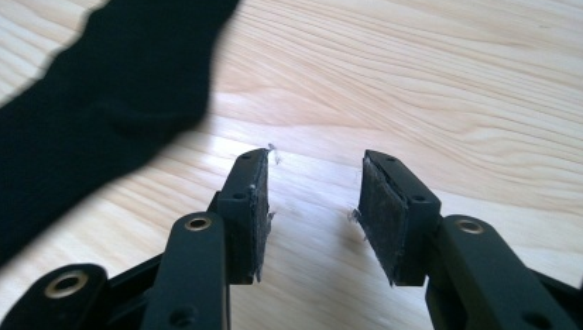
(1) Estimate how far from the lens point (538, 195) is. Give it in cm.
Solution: 12.2 cm or so.
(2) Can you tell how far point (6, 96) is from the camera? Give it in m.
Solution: Roughly 0.148 m from the viewpoint.
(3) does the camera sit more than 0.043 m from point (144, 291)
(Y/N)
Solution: Y.
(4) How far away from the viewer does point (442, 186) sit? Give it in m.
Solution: I'd say 0.124 m.
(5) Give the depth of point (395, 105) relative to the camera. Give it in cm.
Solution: Looks like 14.6 cm.
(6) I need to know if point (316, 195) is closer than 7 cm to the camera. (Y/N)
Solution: N.
